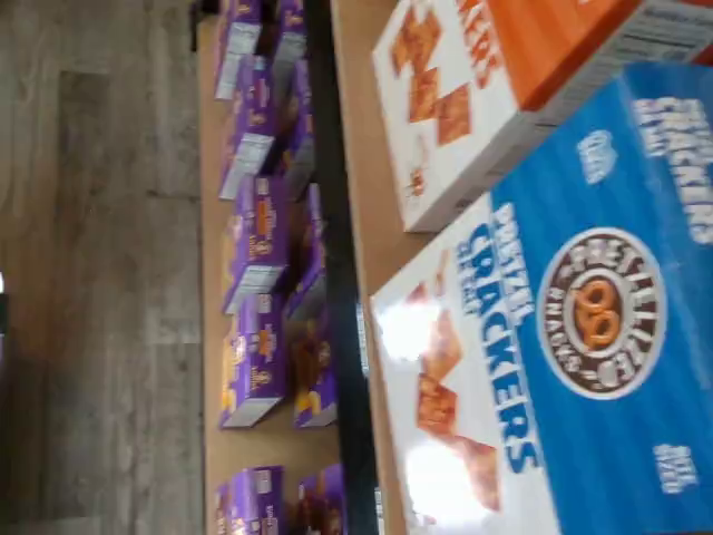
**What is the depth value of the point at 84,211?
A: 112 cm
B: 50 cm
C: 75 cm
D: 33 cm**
A

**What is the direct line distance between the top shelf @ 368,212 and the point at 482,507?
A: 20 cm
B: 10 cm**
A

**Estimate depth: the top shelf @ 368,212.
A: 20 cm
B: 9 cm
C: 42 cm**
C

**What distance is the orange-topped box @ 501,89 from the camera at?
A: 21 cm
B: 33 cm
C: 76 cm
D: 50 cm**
B

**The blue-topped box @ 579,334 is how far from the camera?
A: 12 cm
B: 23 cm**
B

